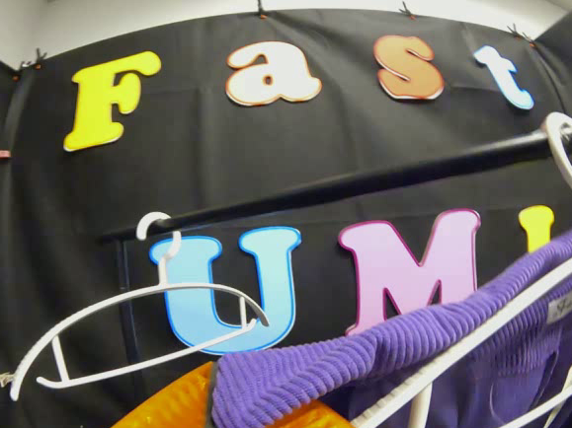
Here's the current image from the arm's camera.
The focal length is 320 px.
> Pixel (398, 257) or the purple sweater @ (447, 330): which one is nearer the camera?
The purple sweater @ (447, 330)
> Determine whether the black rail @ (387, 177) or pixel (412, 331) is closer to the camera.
Pixel (412, 331)
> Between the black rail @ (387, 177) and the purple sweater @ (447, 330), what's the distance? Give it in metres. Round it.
Approx. 0.12 meters
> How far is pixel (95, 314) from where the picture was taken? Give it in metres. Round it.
Approx. 0.65 meters
